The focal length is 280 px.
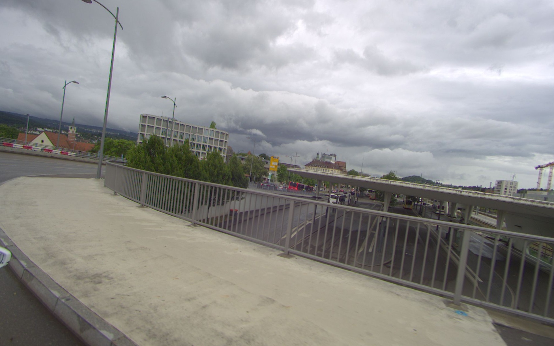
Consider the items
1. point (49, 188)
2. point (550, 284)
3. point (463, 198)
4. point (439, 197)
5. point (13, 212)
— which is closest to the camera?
point (13, 212)

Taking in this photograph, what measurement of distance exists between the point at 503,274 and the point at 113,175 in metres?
36.8

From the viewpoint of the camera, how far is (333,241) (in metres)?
34.7

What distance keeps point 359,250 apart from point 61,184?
28.3 m

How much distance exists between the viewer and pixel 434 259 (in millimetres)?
32301

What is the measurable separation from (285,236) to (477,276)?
761 inches

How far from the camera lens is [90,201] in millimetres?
8107

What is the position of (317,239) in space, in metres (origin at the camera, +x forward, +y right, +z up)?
(34.61, 4.75, -6.91)

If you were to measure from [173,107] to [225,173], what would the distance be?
340 inches

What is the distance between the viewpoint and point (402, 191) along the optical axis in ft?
81.2

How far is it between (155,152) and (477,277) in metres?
30.2

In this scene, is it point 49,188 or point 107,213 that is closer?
point 107,213

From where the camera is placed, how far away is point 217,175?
30.4 meters

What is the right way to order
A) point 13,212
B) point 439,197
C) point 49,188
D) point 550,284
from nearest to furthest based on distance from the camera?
point 13,212 → point 49,188 → point 439,197 → point 550,284

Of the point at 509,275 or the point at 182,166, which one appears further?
the point at 509,275

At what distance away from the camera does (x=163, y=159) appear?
19.5 metres

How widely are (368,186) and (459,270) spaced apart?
12.7 meters

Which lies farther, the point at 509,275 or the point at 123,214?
the point at 509,275

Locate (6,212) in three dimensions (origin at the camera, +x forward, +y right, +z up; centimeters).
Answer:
(576, -549, -63)

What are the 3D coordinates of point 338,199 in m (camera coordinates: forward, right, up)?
(75.55, 16.11, -4.83)

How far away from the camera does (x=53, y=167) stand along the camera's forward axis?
2139cm

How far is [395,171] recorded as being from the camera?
70.7 metres

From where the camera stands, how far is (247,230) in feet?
110
